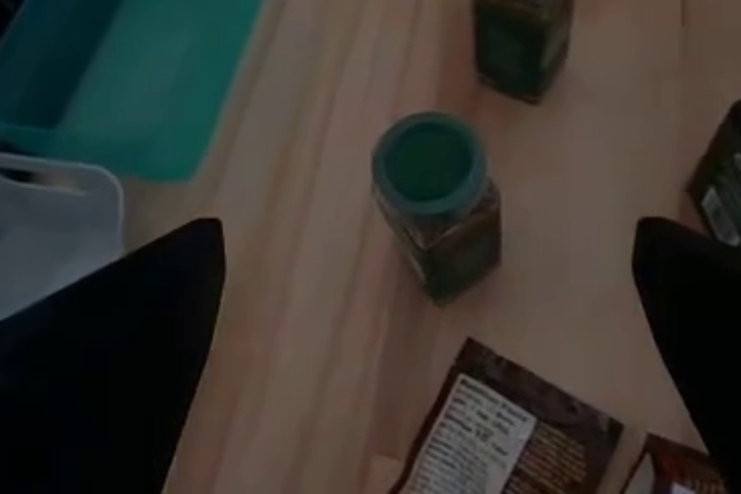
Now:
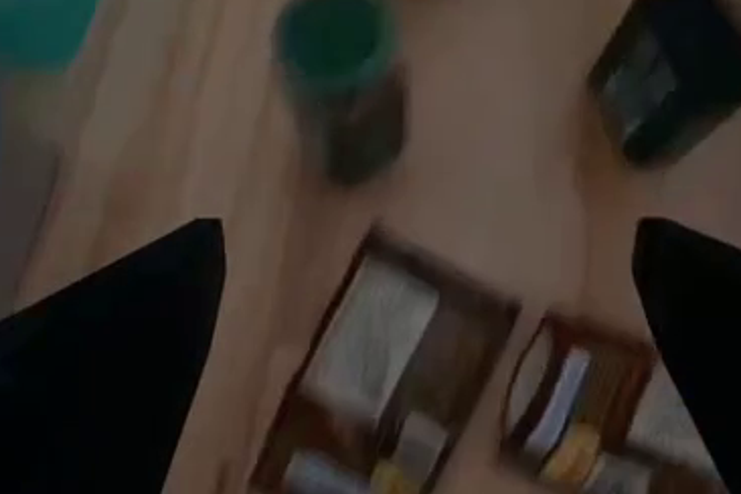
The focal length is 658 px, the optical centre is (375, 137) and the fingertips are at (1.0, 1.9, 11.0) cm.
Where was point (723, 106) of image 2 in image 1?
out of view
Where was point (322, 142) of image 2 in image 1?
[417, 262]
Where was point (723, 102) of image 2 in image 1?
out of view
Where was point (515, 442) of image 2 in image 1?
out of view
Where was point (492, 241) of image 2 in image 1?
[590, 359]
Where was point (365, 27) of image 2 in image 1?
[456, 155]
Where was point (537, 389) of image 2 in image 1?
out of view
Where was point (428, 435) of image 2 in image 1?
out of view
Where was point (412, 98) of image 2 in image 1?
[505, 215]
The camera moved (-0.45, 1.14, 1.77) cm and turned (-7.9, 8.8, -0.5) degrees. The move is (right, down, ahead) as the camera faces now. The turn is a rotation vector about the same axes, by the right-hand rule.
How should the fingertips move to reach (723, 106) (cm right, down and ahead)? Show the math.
Same point in image 1: out of view, so can't triangulate
Depth ≈ 25.8 cm
Right of the camera ≈ 13.8 cm
Down from the camera ≈ -1.2 cm
Offset = (right, down, depth) − fingertips = (13.8, -1.2, 25.8) − (1.0, 1.9, 11.0) = (12.8, -3.1, 14.8) cm
Between the fingers? no
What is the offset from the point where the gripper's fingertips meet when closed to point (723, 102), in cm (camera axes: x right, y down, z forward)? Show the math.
Same point in image 1: out of view, so can't triangulate
Depth ≈ 25.5 cm
Right of the camera = (x − centre x) × depth / focal length = (723 − 375) × 25.5 / 658 = 13.5 cm
Down from the camera = (y − centre y) × depth / focal length = (102 − 137) × 25.5 / 658 = -1.4 cm
Offset = (right, down, depth) − fingertips = (13.5, -1.4, 25.5) − (1.0, 1.9, 11.0) = (12.5, -3.3, 14.5) cm
Between the fingers? no
